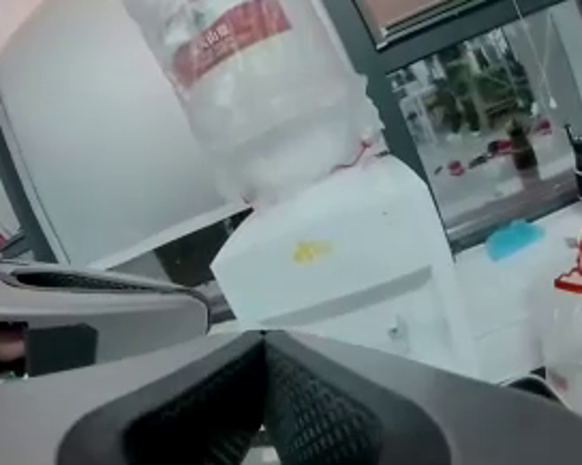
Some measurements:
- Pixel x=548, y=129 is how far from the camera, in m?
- Somewhere near 0.994 m.
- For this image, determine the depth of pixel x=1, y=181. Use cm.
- It's 144.3 cm away.
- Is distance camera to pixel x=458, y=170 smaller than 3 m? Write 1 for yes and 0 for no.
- 1
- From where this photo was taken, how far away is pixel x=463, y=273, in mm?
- The depth is 922 mm.
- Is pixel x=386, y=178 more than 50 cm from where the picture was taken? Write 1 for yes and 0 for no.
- 0
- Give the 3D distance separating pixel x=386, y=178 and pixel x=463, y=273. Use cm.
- I'd say 67.9 cm.
